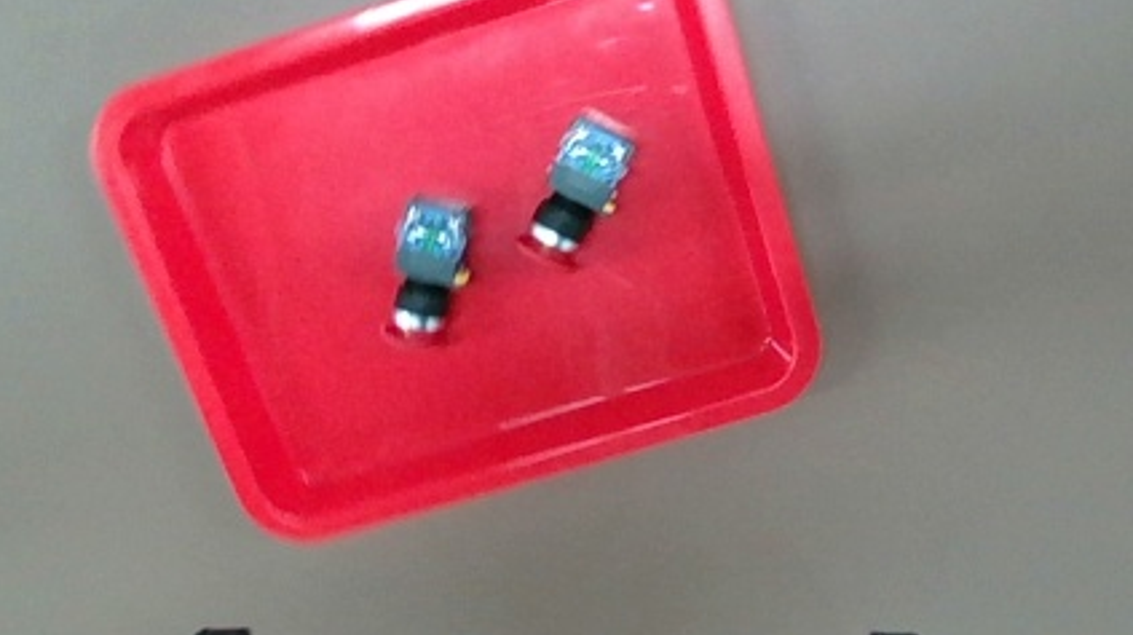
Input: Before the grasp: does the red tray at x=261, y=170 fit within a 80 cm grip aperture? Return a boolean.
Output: true
